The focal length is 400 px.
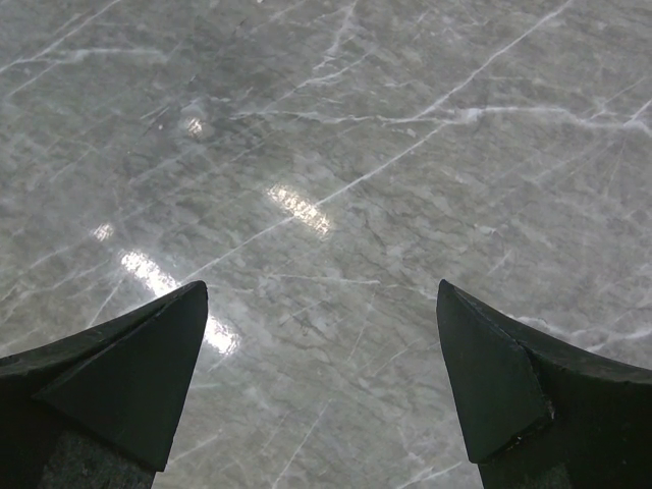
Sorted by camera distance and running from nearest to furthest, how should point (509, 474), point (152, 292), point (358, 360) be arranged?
point (509, 474) → point (358, 360) → point (152, 292)

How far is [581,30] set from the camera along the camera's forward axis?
14.04 inches

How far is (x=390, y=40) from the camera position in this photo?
14.53 inches

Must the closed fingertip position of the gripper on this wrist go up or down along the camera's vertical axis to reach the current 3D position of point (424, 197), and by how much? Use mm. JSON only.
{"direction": "up", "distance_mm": 57}

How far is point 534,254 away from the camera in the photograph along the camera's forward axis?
0.33 m

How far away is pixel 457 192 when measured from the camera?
33.9cm

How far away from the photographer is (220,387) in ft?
1.07

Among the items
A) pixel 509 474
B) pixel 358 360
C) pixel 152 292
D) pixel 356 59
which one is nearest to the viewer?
pixel 509 474

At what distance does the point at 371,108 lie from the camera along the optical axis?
1.177ft

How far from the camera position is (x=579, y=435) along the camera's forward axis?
0.06 m

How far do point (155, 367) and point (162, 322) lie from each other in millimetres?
12

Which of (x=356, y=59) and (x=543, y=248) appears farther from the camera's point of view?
(x=356, y=59)

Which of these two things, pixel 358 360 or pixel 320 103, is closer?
pixel 358 360

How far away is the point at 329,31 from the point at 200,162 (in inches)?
6.82

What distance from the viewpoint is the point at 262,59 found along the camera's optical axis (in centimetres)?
37.6

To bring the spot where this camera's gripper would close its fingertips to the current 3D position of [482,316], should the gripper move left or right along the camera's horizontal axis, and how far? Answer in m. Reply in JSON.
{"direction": "right", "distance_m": 0.045}

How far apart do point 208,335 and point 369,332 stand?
134 millimetres

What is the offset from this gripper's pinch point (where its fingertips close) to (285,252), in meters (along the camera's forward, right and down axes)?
(0.192, -0.036, -0.010)

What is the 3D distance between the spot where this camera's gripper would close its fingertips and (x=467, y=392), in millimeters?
61

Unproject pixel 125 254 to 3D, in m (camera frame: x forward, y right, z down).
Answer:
(0.353, -0.184, 0.010)

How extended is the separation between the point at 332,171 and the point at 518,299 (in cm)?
18.6

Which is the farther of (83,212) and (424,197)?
(83,212)

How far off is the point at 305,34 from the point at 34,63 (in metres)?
0.27

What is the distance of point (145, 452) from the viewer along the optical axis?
10.1cm

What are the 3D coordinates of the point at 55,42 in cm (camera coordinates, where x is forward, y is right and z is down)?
(39.8, -27.9, -20.1)

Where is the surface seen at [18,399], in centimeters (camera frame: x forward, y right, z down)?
(6.2, -4.9, 2.5)
